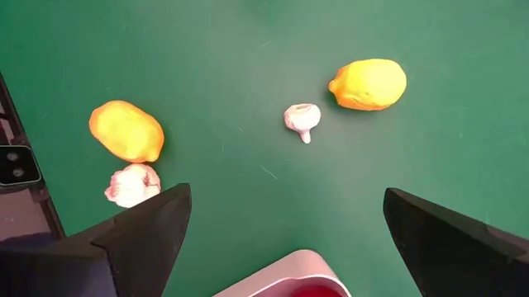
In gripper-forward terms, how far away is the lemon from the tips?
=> 14.8 centimetres.
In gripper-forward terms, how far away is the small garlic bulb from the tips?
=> 15.6 centimetres.
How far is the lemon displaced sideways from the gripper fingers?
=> 8.6 centimetres right.
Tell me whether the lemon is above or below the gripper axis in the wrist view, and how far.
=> 2.9 centimetres up.
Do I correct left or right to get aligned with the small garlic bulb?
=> Right.
